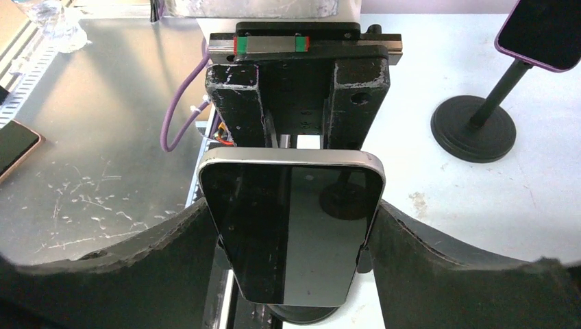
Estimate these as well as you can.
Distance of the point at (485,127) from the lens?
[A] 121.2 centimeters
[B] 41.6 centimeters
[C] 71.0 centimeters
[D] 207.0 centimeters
B
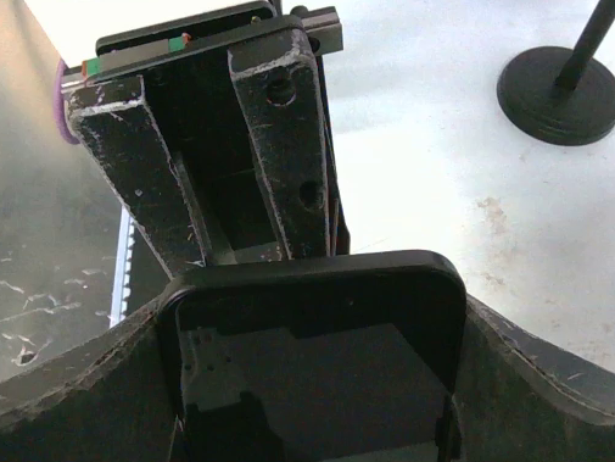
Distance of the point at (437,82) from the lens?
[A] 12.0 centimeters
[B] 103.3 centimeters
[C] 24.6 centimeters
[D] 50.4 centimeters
D
